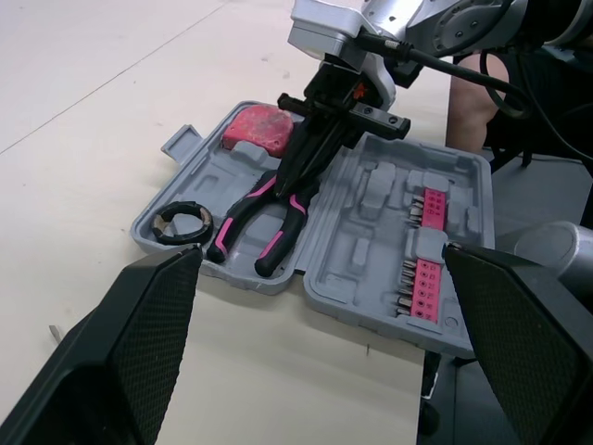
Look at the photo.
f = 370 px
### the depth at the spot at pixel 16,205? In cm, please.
About 28.9 cm.

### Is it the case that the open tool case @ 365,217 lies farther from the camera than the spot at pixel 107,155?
no

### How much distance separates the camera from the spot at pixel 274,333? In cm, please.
I'd estimate 22.6 cm.

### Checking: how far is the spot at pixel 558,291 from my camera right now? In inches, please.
The depth is 2.6 in.

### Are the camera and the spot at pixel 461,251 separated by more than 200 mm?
no

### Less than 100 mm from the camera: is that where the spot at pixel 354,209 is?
no

